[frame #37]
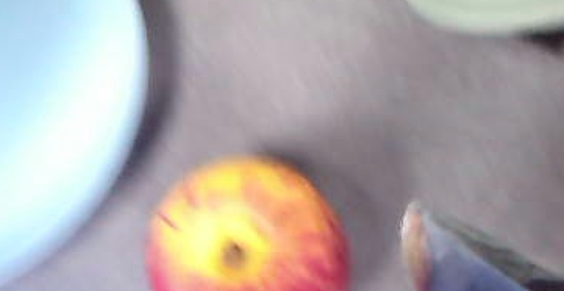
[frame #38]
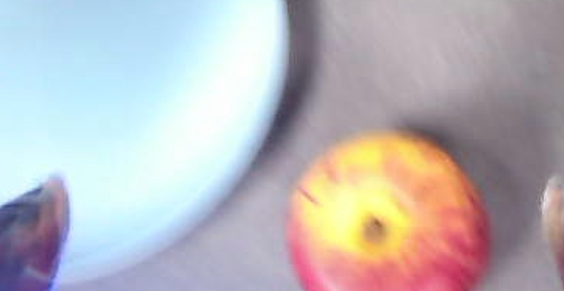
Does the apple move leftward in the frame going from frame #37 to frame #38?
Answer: No
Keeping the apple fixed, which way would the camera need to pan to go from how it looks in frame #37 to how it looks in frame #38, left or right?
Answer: Left
